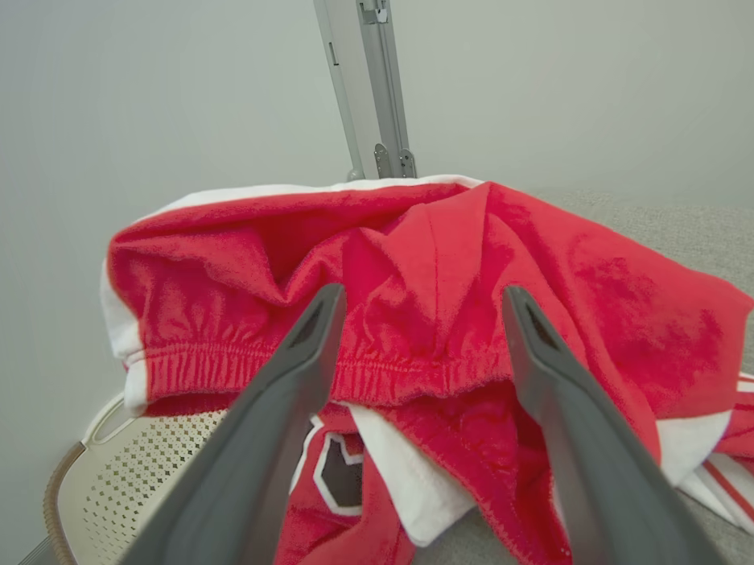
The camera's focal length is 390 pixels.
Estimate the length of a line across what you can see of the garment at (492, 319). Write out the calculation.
Actual size ≈ 13.7 cm
Edge pixels: (405, 531), (541, 202)
Size in the image = √((541 − 405)² + (531 − 202)²) = 356 px
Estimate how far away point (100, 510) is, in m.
0.460
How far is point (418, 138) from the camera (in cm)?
78.3
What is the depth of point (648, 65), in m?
0.504
